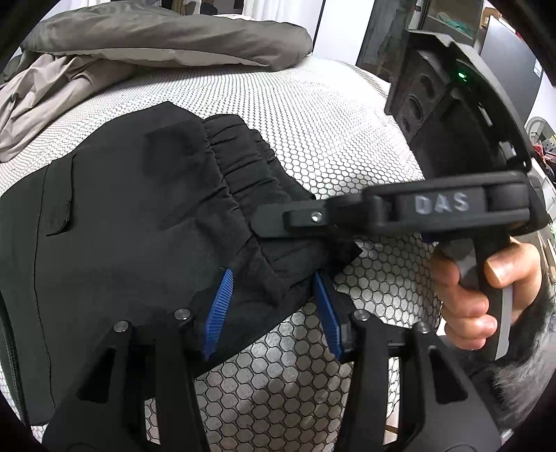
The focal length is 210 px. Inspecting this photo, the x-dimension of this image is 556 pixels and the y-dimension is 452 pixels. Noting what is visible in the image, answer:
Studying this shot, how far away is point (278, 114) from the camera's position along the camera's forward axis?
33.6 centimetres

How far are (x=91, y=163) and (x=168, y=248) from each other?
4.91 inches

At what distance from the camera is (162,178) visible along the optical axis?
15.4 cm

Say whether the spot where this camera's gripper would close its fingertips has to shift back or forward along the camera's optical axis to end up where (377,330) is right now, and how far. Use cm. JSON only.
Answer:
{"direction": "back", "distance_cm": 6.7}

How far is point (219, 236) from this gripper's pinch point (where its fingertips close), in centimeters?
4.2

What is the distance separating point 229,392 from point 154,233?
0.124 meters

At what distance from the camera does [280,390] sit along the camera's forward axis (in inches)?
4.60

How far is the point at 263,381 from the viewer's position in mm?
120

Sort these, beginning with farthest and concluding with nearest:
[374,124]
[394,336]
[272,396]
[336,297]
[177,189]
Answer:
[374,124]
[177,189]
[272,396]
[336,297]
[394,336]

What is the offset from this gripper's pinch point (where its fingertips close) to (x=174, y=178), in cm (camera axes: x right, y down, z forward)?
(-7.8, -6.8, 2.5)

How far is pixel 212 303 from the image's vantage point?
0.081 meters

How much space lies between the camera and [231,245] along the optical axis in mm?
133

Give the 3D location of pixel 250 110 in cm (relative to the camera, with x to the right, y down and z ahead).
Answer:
(-4.0, -18.6, 33.3)

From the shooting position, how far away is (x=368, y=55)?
1686 millimetres

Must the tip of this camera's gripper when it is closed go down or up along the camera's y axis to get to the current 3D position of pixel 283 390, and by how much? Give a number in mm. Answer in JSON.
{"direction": "down", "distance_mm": 86}

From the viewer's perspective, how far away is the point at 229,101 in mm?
354

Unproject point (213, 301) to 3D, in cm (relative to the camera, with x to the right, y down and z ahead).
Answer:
(-2.5, 3.4, 8.3)

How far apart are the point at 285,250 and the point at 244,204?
4.3cm

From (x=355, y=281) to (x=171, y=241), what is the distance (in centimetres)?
14.3

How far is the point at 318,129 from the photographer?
12.56 inches

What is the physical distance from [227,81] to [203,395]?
21.80 inches

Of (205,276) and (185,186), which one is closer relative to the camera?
(205,276)

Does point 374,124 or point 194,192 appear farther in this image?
point 374,124

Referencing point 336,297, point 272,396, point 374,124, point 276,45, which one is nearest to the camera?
point 336,297

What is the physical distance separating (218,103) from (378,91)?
0.511 metres

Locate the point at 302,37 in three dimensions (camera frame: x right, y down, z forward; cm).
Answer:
(10.4, -64.4, 55.3)

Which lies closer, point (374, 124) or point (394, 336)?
point (394, 336)
